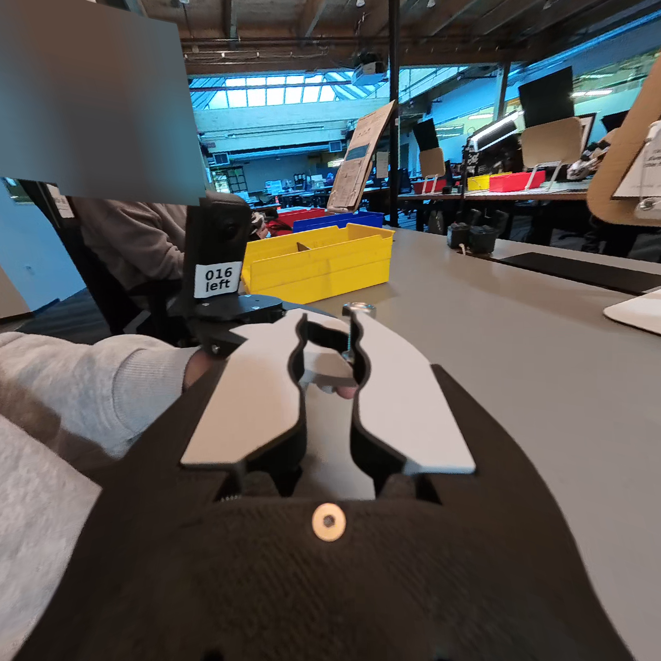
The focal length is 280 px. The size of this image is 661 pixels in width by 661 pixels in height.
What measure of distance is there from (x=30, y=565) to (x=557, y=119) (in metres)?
2.370

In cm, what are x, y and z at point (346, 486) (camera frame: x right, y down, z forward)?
(1.2, 11.7, 20.8)

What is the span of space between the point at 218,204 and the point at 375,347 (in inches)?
6.34

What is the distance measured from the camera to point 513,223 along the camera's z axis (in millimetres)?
2328

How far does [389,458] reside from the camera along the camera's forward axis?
0.067 metres

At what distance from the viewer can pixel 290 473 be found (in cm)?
22.3

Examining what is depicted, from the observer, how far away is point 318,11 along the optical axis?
398.6 centimetres

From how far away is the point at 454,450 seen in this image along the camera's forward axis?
2.67 inches

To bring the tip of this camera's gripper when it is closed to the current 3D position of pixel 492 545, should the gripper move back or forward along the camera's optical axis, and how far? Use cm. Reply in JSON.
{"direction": "back", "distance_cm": 9.8}

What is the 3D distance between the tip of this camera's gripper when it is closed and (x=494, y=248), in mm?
745

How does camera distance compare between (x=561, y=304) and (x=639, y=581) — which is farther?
(x=561, y=304)

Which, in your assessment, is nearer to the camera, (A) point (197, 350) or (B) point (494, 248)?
(A) point (197, 350)

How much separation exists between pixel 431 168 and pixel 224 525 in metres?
3.144

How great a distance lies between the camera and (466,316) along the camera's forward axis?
1.369ft

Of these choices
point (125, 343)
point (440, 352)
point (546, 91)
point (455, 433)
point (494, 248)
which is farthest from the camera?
point (546, 91)

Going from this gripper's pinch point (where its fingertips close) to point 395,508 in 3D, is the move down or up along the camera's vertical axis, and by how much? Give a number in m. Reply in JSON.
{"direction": "down", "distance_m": 0.041}

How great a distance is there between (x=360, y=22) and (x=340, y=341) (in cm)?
685.0

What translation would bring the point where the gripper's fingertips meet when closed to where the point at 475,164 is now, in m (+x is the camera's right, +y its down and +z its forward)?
(1.241, -1.409, 2.219)

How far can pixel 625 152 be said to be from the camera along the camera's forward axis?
322 millimetres

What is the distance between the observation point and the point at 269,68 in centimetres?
492.3

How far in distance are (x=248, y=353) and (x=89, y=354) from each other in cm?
26.8

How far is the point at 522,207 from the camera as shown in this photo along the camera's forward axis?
6.091 ft

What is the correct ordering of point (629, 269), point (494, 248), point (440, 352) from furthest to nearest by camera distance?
1. point (494, 248)
2. point (629, 269)
3. point (440, 352)

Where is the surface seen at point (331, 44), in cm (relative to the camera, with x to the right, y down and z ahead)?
(2.2, -513.0, 498.2)

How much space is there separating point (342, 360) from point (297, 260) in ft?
1.167

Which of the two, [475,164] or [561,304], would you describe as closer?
[561,304]

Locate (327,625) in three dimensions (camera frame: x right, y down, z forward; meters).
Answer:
(0.000, 0.042, 0.039)
